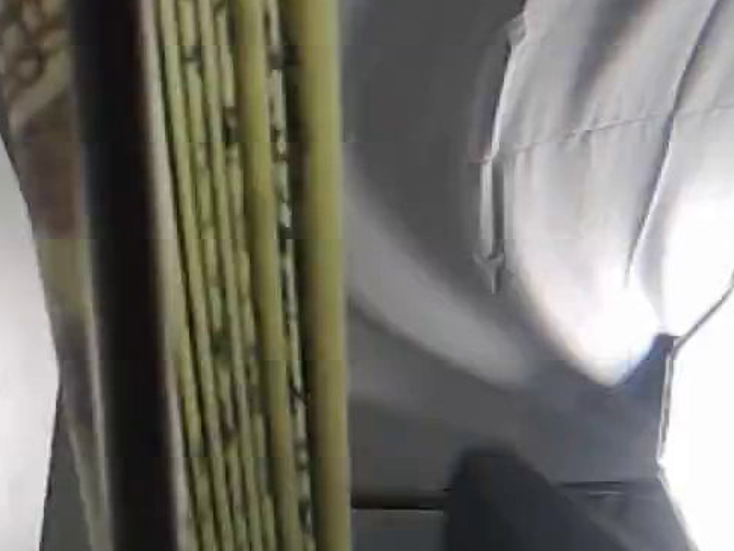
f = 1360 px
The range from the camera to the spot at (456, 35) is 183.8 centimeters.
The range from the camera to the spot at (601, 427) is 317.6 centimeters.
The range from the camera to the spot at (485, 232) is 233.5 centimeters.
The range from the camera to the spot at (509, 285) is 252.2 centimeters.
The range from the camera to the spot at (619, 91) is 201.1 centimeters.
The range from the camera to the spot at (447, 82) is 193.1 centimeters.
